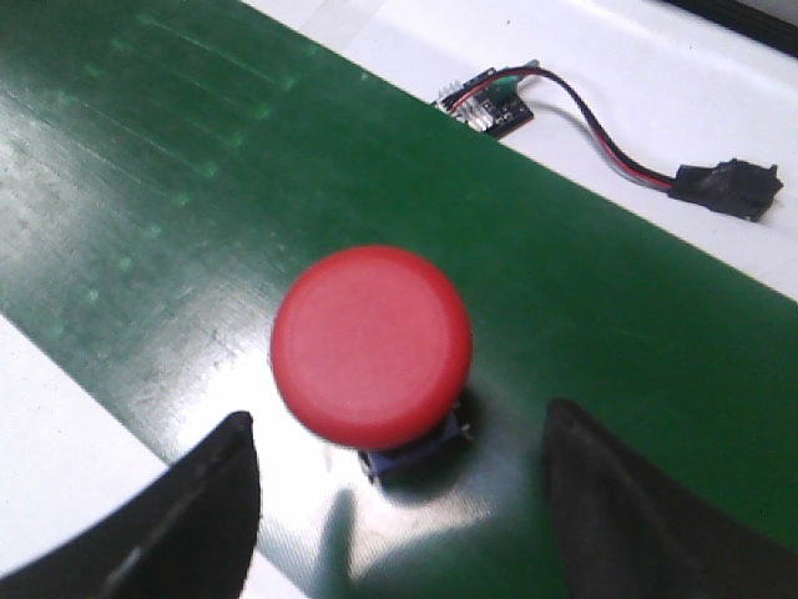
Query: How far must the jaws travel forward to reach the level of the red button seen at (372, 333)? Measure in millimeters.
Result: Roughly 9 millimeters.
